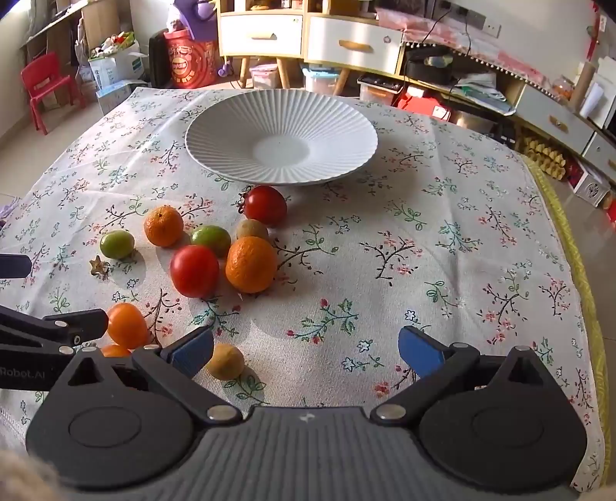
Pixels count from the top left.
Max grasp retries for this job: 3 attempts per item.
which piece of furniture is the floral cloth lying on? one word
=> Table
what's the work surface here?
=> A table covered with a white floral-print tablecloth with a yellow edge.
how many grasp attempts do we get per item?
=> 3 attempts
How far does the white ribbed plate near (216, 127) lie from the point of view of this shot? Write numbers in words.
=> Twenty-four centimetres
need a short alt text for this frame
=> Robot gripper facing assorted produce on a table
